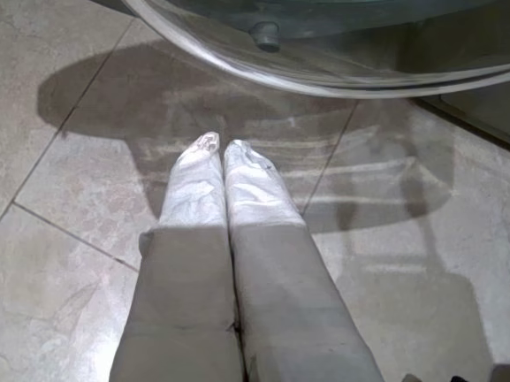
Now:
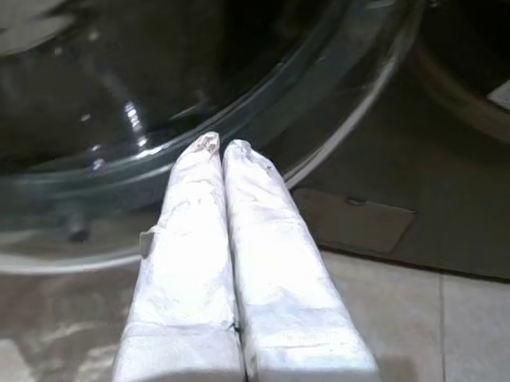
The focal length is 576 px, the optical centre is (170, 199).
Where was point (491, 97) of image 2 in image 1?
out of view
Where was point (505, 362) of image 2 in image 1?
out of view
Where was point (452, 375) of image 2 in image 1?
out of view
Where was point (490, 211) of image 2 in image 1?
out of view
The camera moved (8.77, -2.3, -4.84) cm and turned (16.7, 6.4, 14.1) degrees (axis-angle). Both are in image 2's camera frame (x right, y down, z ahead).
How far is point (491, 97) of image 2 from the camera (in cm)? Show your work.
Match in image 1: out of view, so can't triangulate
Depth by eye ≈ 62.1 cm
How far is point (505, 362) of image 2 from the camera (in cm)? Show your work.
Match in image 1: out of view, so can't triangulate
Depth by eye ≈ 79.2 cm
